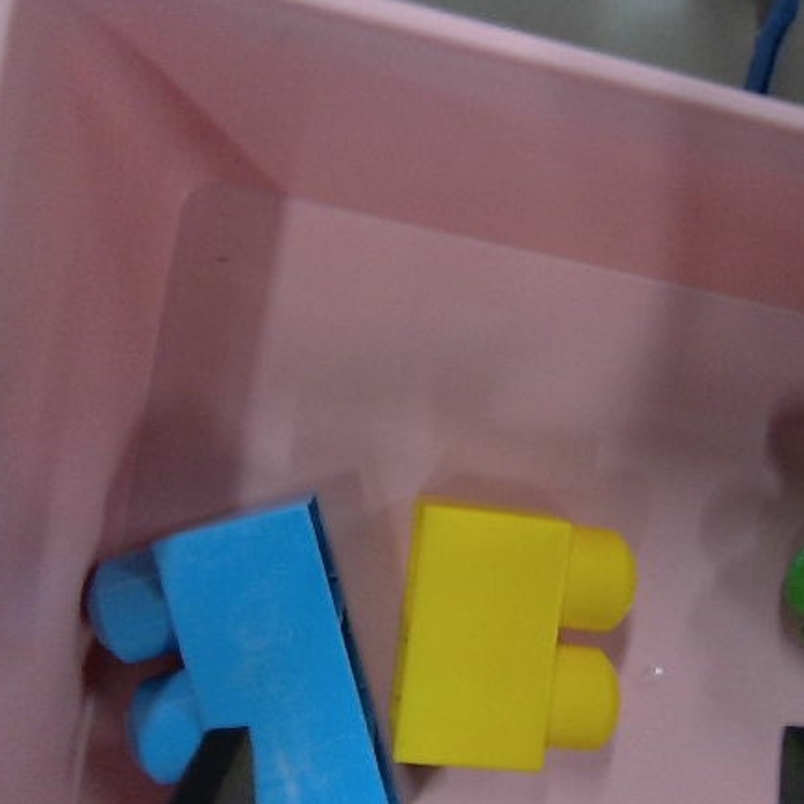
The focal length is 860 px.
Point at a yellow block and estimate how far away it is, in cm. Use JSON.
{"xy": [491, 693], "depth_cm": 24.2}
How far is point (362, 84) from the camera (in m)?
0.169
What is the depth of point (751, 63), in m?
0.285
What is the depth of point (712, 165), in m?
0.174
